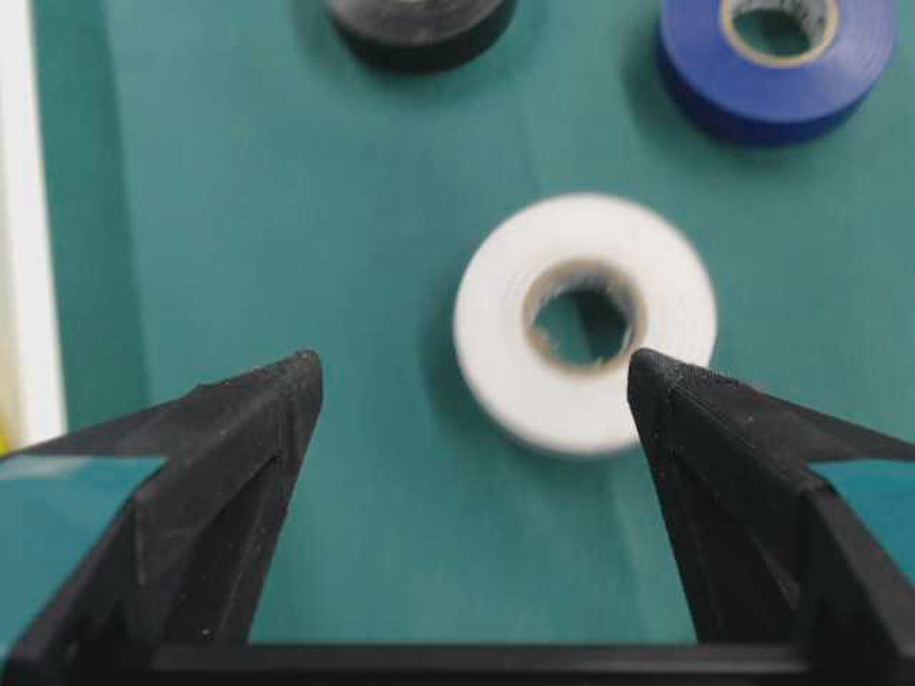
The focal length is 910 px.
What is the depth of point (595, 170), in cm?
30.2
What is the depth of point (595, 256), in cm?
27.3
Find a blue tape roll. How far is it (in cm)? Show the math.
Location: (754, 100)
Endpoints: (664, 72), (881, 72)
Apparent size = 881 − 664 = 217 px
Actual size ≈ 6.7 cm
Distance from the camera = focal length × actual size / apparent size = 910 × 6.7 / 217 = 28.1 cm
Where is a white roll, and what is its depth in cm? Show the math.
Location: (564, 243)
Endpoints: (491, 414), (668, 223)
Apparent size = √((668 − 491)² + (414 − 223)²) = 260 px
Actual size ≈ 7.9 cm
Distance from the camera = focal length × actual size / apparent size = 910 × 7.9 / 260 = 27.6 cm
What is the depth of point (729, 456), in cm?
11.4
